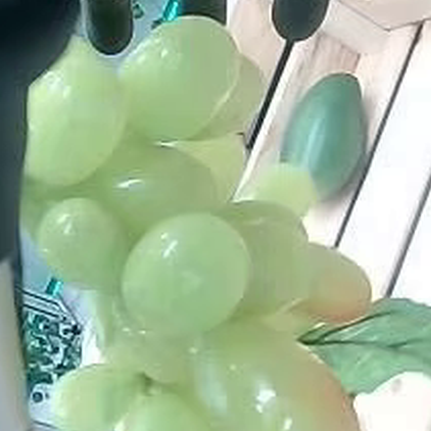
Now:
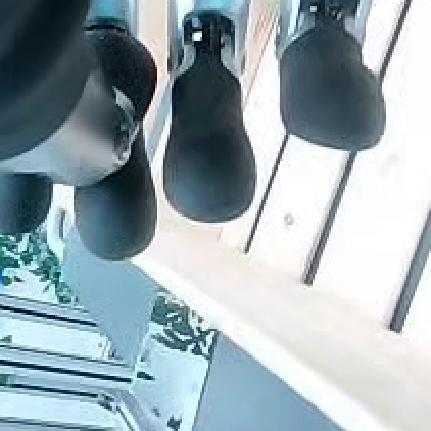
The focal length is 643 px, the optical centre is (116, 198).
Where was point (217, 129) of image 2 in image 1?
moved
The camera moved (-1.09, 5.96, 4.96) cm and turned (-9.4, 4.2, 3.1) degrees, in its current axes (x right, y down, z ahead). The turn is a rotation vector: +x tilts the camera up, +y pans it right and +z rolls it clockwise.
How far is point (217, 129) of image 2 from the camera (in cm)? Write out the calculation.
Match in image 1: it moved, so can't triangulate
Estimated depth ≈ 13.6 cm
